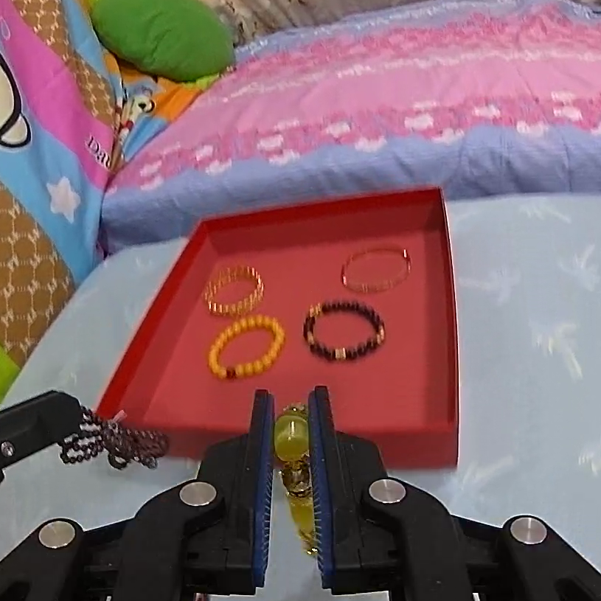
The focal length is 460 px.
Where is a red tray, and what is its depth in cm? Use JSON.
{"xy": [397, 397], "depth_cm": 29.4}
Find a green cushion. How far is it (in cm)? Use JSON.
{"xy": [143, 21], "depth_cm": 82.5}
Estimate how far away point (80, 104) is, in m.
0.622
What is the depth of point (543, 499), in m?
0.210
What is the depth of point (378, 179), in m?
0.484
